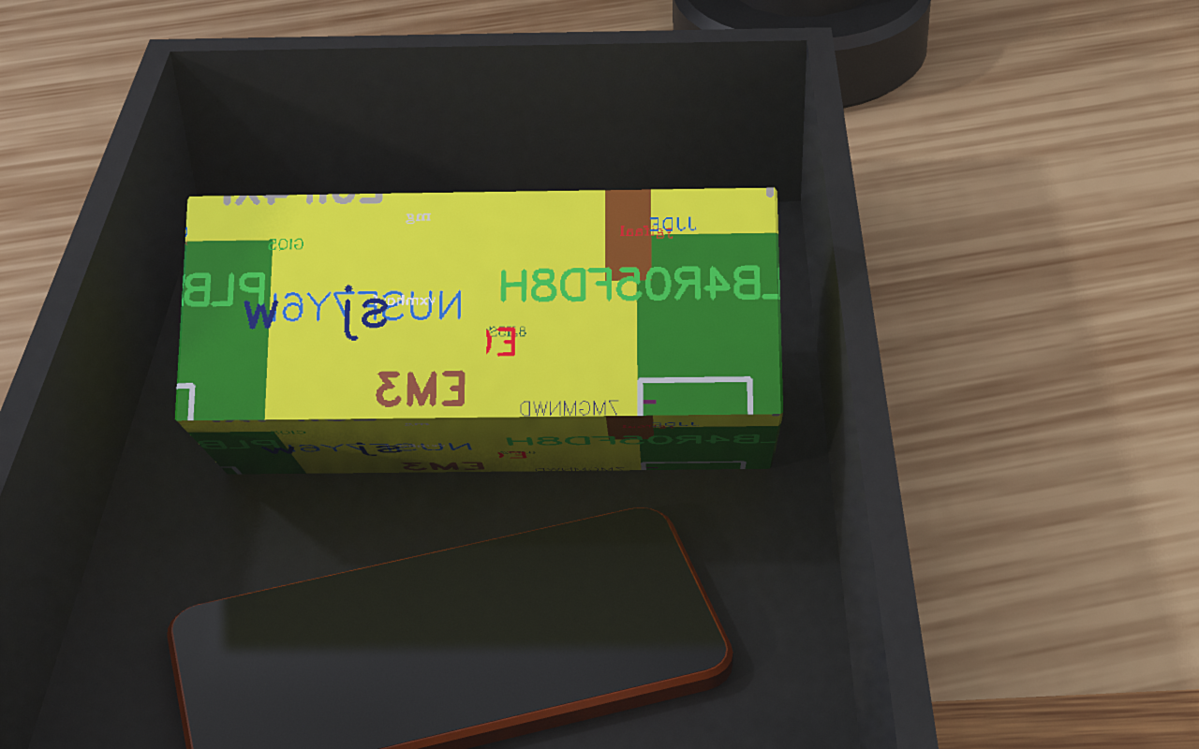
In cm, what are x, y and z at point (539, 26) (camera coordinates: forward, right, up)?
(91.6, -2.8, 16.0)

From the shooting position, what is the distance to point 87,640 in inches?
24.06

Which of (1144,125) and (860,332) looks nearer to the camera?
(860,332)

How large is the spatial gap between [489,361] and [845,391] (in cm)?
10.8

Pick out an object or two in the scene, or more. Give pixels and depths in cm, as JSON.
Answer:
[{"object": "box", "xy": [482, 331], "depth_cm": 60.6}]

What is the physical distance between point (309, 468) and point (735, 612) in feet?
0.50

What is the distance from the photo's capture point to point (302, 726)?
1.870 ft

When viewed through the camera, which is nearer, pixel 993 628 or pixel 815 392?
pixel 993 628

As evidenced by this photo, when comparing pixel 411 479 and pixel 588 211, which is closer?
pixel 588 211

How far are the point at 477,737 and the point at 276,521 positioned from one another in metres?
0.12

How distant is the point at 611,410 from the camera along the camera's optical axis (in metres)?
0.60

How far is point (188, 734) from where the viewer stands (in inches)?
22.42

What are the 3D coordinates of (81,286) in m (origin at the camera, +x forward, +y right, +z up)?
(0.636, -0.166, 0.028)

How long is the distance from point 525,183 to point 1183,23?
12.80 inches

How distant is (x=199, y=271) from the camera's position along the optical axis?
61.5 cm

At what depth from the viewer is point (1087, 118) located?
2.752ft

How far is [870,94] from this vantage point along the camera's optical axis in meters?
0.85

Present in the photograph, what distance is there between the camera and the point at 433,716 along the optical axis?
0.57 meters
